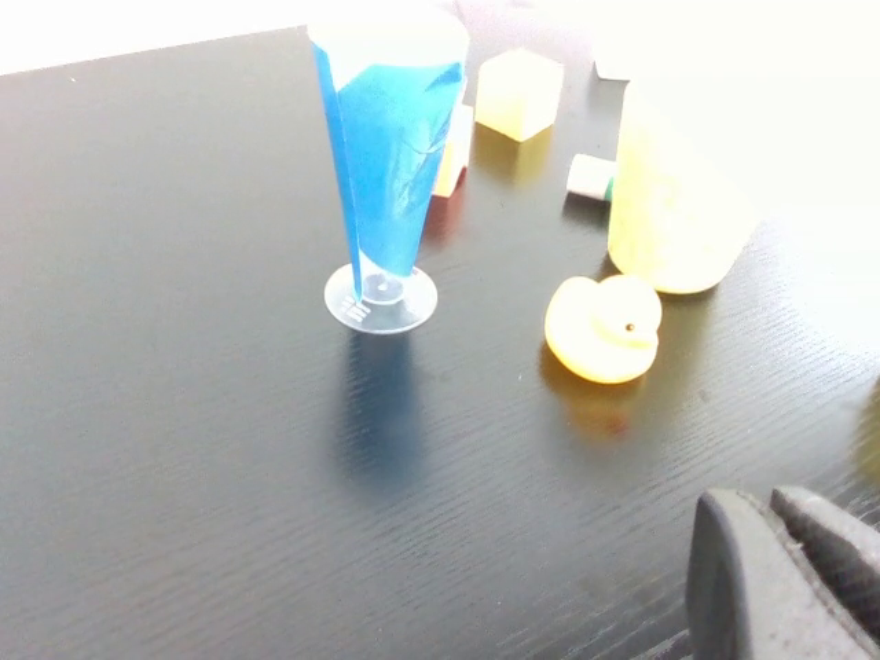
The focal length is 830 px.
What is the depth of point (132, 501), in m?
0.301
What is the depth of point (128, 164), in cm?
47.5
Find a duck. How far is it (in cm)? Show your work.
Location: (600, 323)
Endpoints: (545, 330), (657, 330)
Span in pixels = 657 − 545 = 112 px
Physical span ≈ 4.9 cm
Depth = focal length × physical span ÷ span in pixels = 830 × 4.9 ÷ 112 = 36.3 cm
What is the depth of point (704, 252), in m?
0.404
